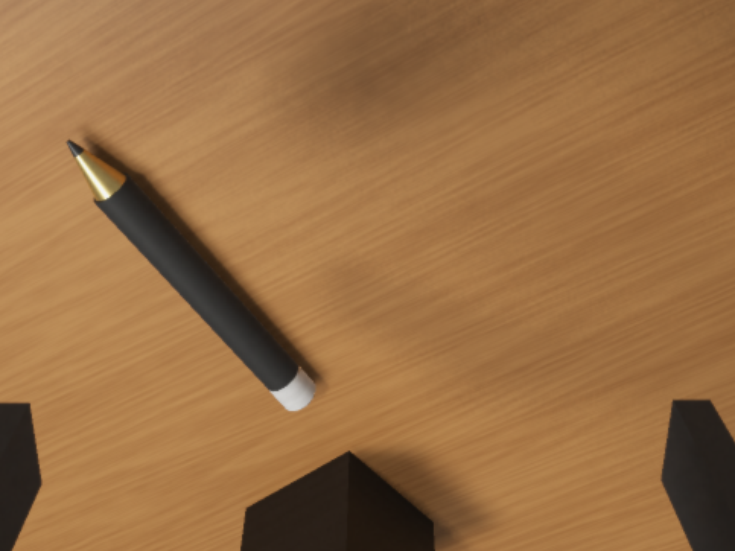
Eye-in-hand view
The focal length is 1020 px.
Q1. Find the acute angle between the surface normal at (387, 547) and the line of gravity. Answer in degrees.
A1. 90

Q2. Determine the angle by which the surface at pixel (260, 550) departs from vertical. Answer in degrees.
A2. 0

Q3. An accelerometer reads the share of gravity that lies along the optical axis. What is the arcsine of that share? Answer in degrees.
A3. 52

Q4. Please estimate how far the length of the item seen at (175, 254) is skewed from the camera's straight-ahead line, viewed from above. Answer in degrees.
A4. 32

